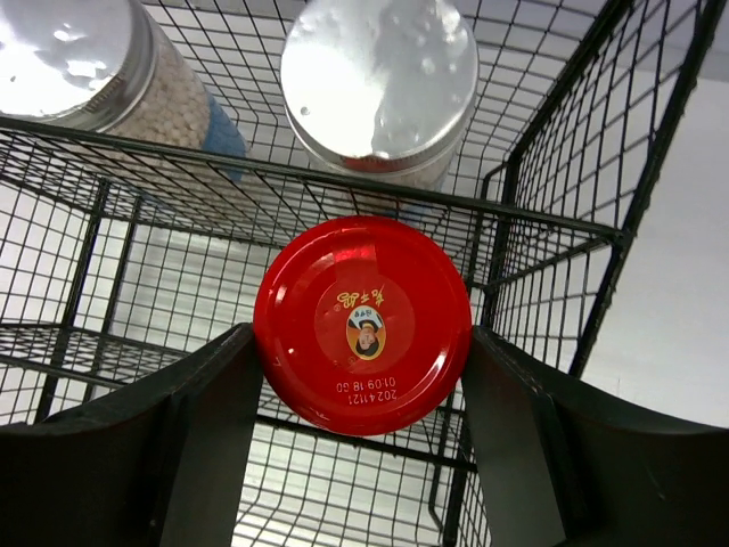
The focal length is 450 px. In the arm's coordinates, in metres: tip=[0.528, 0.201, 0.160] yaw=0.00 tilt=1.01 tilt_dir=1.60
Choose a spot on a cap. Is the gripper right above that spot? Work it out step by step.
Cap: pixel (362, 312)
Spot straight below the gripper: (360, 334)
Gap right in the image ≈ 0.003 m
Gap up in the image ≈ 0.006 m
Image right, in the arm's axes = (cos(yaw), sin(yaw)) = (cos(0.00), sin(0.00)) = (1.000, 0.000)
Image up, in the arm's axes = (-sin(yaw), cos(yaw)) = (0.000, 1.000)
Move = gap right * image right + gap up * image up = 0.003 * (1.000, 0.000) + 0.006 * (0.000, 1.000) = (0.003, 0.006) m
Target = tip + move = (0.528, 0.201) + (0.003, 0.006) = (0.531, 0.207) m
Length of the move = sqrt(0.003^2 + 0.006^2) = 0.007 m
Lined up (within 0.02 m)? 0.007 < 0.02, so yes
